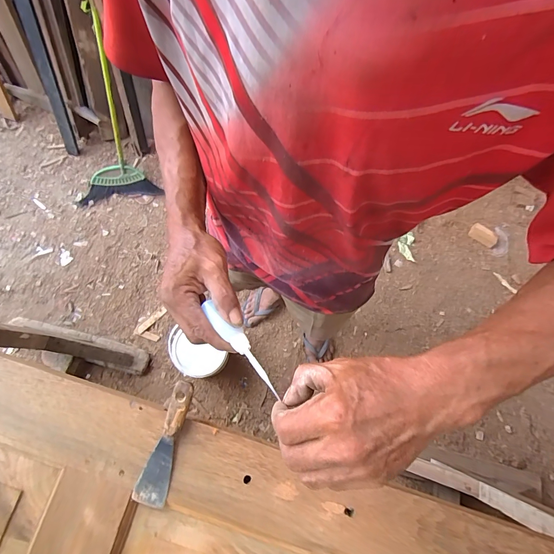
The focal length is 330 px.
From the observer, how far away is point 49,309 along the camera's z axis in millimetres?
1268

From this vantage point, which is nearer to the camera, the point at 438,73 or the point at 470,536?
the point at 438,73

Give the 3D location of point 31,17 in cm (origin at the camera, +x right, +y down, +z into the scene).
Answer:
(-90.0, -95.1, 108.0)

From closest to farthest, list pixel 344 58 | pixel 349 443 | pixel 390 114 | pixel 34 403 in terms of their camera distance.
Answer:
pixel 344 58 → pixel 390 114 → pixel 349 443 → pixel 34 403

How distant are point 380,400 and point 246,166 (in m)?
0.23

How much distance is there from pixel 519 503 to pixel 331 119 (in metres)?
1.02

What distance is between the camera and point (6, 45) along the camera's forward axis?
4.447 ft

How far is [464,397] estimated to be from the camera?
0.830ft

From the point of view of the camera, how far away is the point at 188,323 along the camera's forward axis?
13.02 inches

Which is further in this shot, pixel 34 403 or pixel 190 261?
pixel 34 403

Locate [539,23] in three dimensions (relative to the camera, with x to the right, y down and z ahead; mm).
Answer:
(125, -122, 157)

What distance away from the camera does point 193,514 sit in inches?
18.34

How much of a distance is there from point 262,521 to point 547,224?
493mm

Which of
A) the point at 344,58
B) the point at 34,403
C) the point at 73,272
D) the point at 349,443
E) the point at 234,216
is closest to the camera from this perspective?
the point at 344,58

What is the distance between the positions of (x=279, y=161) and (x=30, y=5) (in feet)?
4.84

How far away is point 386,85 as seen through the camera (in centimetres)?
18.2

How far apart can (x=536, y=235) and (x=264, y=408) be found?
110.6cm

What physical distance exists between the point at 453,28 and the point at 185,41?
0.19 meters

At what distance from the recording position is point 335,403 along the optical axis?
24.6 cm

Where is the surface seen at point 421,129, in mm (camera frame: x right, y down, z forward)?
(93, -96, 211)

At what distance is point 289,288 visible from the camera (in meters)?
0.61

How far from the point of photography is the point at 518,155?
0.25 m
